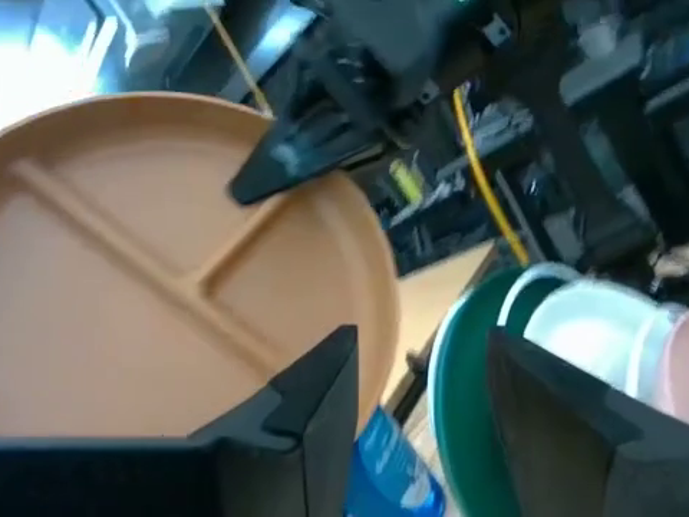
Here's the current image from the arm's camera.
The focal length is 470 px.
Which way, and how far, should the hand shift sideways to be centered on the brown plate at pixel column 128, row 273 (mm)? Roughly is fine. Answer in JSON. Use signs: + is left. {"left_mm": 125}
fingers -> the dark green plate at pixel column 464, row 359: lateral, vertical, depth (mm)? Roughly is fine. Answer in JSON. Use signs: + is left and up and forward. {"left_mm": -55, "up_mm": -126, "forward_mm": 199}
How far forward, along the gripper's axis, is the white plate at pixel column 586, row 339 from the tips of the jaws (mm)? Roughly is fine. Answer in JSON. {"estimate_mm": 217}
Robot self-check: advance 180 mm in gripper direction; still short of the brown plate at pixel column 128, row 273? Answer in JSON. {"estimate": false}
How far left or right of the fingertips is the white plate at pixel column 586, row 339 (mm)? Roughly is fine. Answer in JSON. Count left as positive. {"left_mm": -151}
